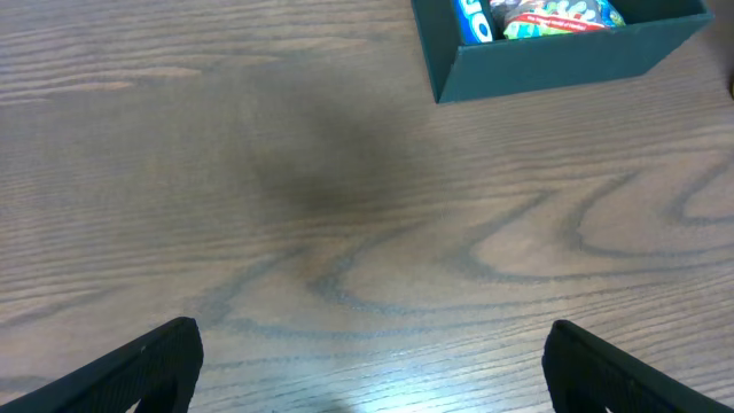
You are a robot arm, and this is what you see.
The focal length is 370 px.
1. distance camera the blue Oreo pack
Approximately 30.5 cm.
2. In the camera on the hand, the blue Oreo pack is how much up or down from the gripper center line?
Up by 6.6 cm.
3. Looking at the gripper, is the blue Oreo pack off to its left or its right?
Right.
